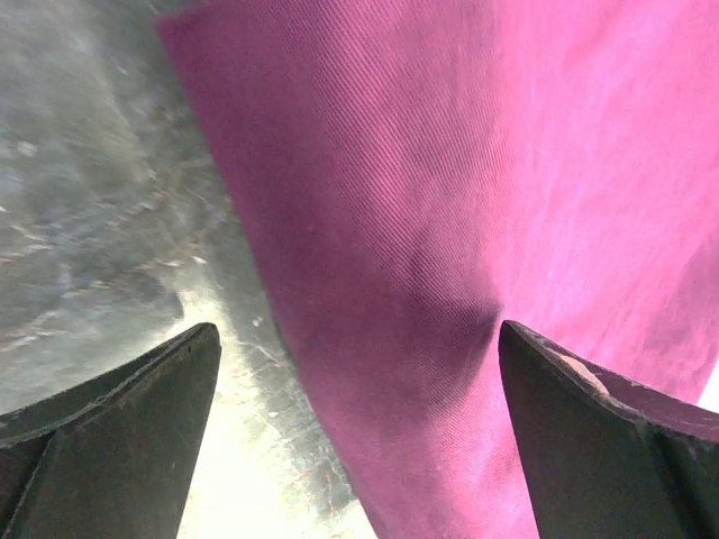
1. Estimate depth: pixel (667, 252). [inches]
10.5 in
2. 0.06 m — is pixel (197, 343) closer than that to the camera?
no
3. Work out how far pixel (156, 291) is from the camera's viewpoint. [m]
0.149 m
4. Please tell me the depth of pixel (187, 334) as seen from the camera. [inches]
5.1 in
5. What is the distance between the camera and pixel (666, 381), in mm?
266 mm
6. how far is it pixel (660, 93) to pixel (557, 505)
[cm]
18.0 cm
